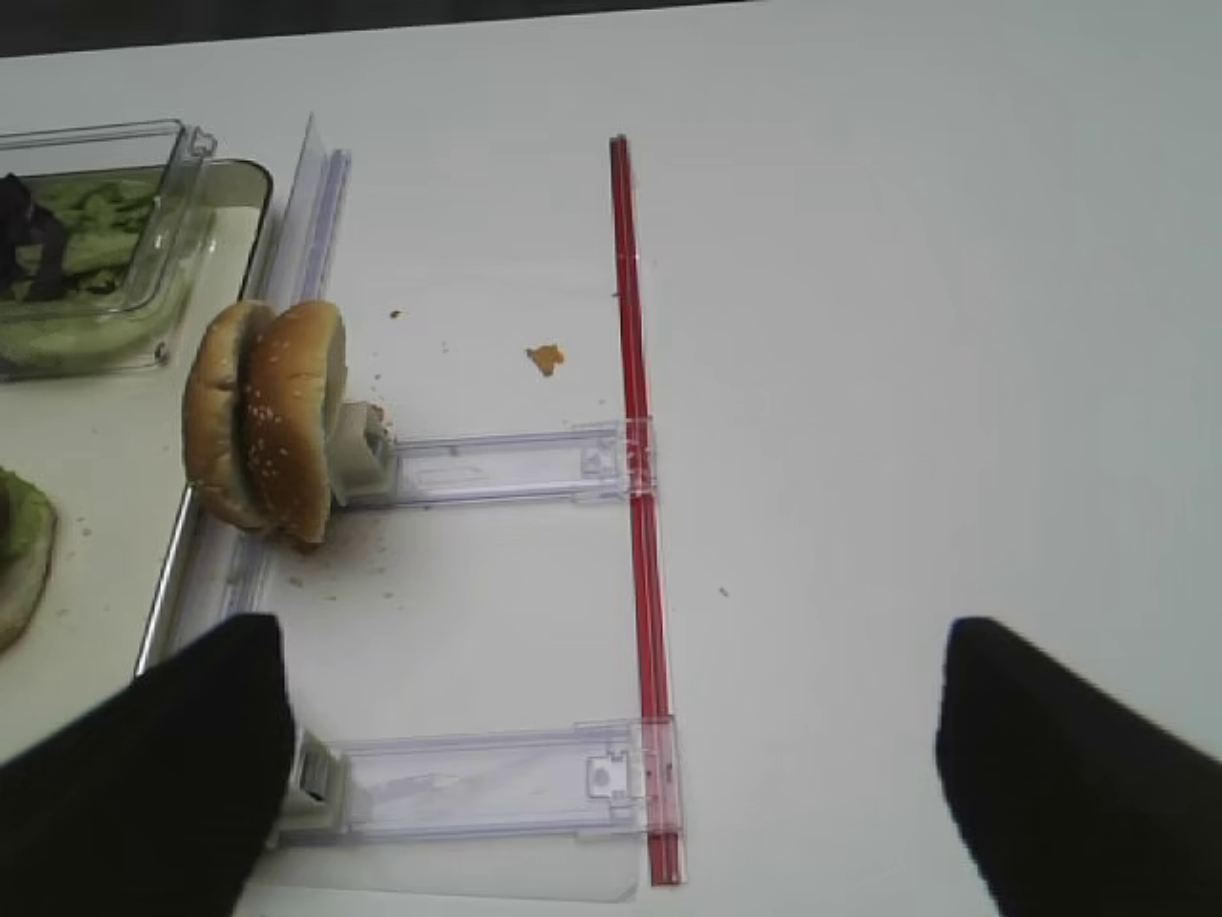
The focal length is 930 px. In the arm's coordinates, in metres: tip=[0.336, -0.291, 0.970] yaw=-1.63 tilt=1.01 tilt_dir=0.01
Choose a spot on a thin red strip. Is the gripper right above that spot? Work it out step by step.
Thin red strip: pixel (652, 640)
Spot straight below the gripper: below the image
Error right in the image ~ -0.008 m
Error up in the image ~ 0.102 m
Image right, in the arm's axes = (cos(yaw), sin(yaw)) = (cos(-1.63), sin(-1.63)) = (-0.059, -0.998)
Image up, in the arm's axes = (-sin(yaw), cos(yaw)) = (0.998, -0.059)
Move = error right * image right + error up * image up = -0.008 * (-0.059, -0.998) + 0.102 * (0.998, -0.059) = (0.102, 0.002) m
Goal = tip + move = (0.336, -0.291) + (0.102, 0.002) = (0.438, -0.289) m
Length of the move = sqrt(0.102**2 + 0.002**2) = 0.102 m
Lined up (within 0.02 m)? 0.102 >= 0.02, so no
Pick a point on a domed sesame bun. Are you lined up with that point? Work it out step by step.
Domed sesame bun: pixel (298, 373)
Spot straight below the gripper: below the image
Error right in the image ~ -0.122 m
Error up in the image ~ 0.161 m
Image right, in the arm's axes = (cos(yaw), sin(yaw)) = (cos(-1.63), sin(-1.63)) = (-0.059, -0.998)
Image up, in the arm's axes = (-sin(yaw), cos(yaw)) = (0.998, -0.059)
Move = error right * image right + error up * image up = -0.122 * (-0.059, -0.998) + 0.161 * (0.998, -0.059) = (0.168, 0.112) m
Goal = tip + move = (0.336, -0.291) + (0.168, 0.112) = (0.504, -0.179) m
Length of the move = sqrt(0.168**2 + 0.112**2) = 0.202 m
Lined up (within 0.02 m)? 0.202 >= 0.02, so no
